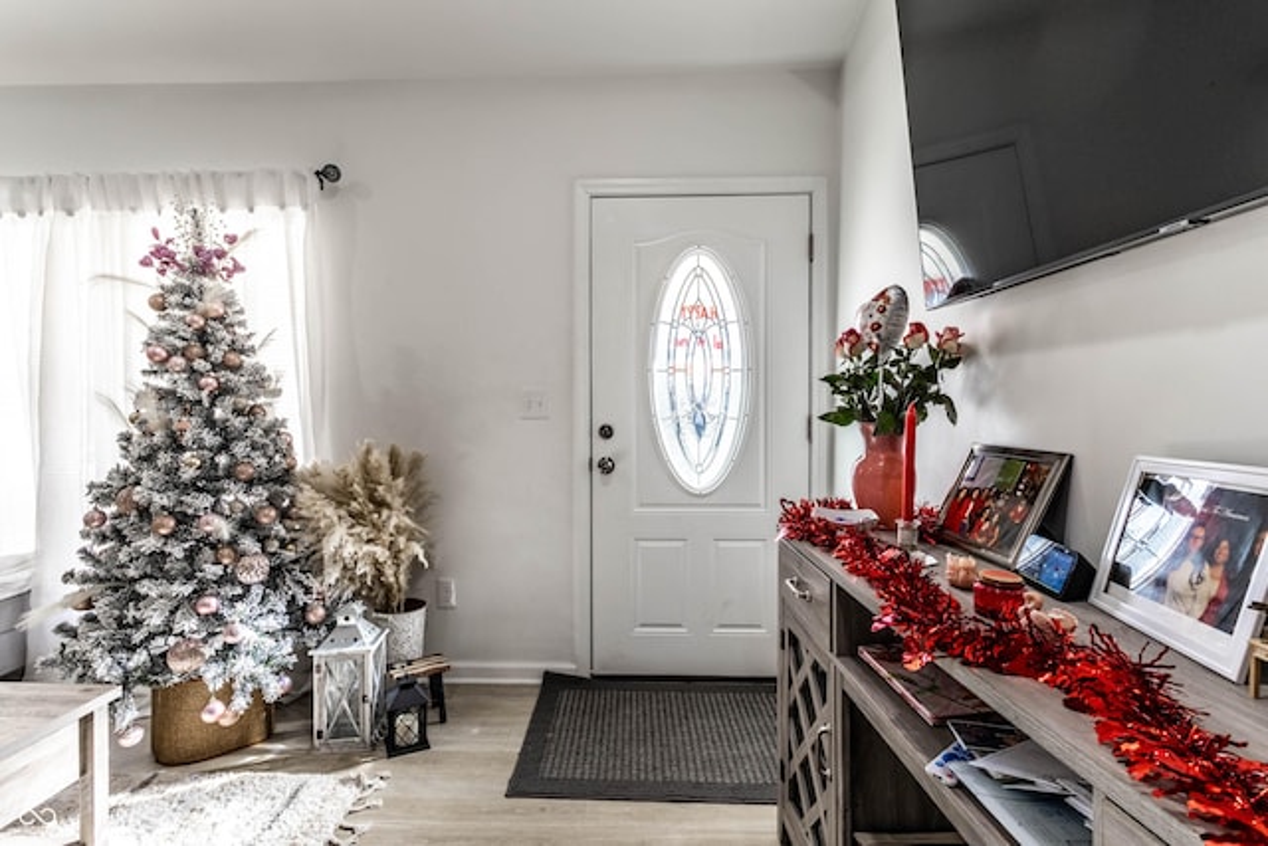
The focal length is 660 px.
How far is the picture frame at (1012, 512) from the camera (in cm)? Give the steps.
Endpoints: (1035, 449), (981, 557)
Actual size ≈ 23.5 cm
Size in the image = √((1035 - 981)² + (557 - 449)²) = 121 px
Distance = focal length · actual size / size in the image = 660 · 23.5 / 121 = 128.2 cm
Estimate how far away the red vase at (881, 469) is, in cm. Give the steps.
Endpoints: (885, 434), (881, 525)
Actual size ≈ 21.5 cm
Size in the image = √((885 - 881)² + (525 - 434)²) = 91 px
Distance = focal length · actual size / size in the image = 660 · 21.5 / 91 = 155.9 cm
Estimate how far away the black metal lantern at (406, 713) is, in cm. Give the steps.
Endpoints: (405, 679), (406, 754)
Actual size ≈ 25.6 cm
Size in the image = √((406 - 405)² + (754 - 679)²) = 75 px
Distance = focal length · actual size / size in the image = 660 · 25.6 / 75 = 225.3 cm
